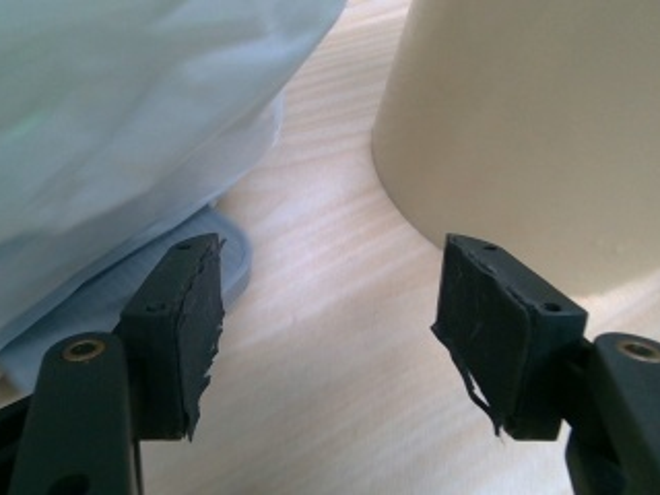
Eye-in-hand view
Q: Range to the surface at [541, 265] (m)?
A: About 0.164 meters.
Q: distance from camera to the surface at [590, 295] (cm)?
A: 17.9 centimeters or so.
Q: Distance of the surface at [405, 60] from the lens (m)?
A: About 0.162 meters from the camera.
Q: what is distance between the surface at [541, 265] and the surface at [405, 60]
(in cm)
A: About 8.7 centimeters, straight-line.
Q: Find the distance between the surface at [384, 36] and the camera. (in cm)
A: The surface at [384, 36] sits about 26.5 centimeters away.
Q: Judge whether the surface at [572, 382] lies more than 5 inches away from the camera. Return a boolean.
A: False
